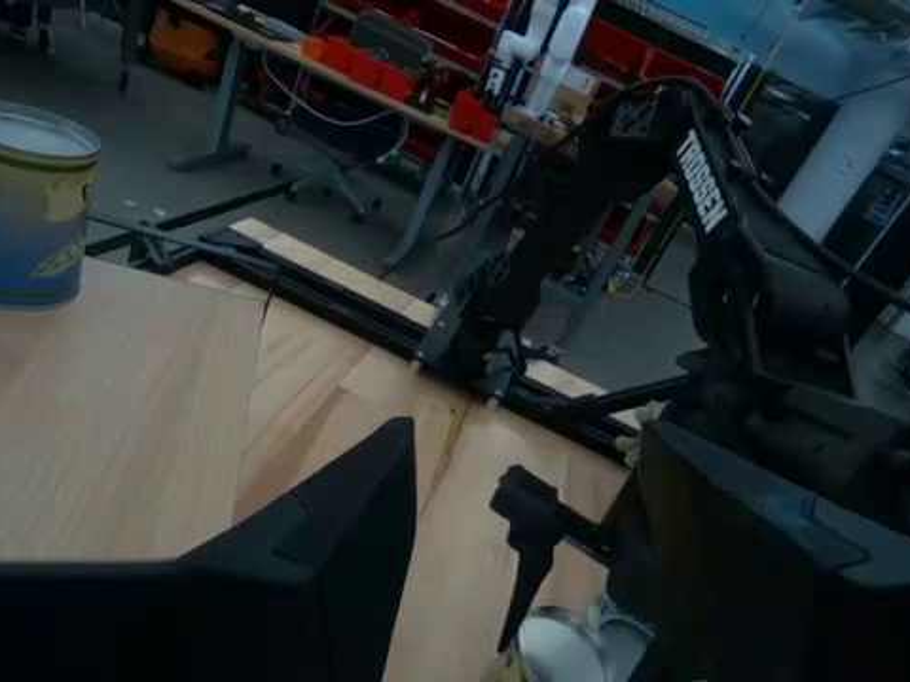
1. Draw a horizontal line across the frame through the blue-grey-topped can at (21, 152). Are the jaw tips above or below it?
below
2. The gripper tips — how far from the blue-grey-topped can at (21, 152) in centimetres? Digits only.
33.9
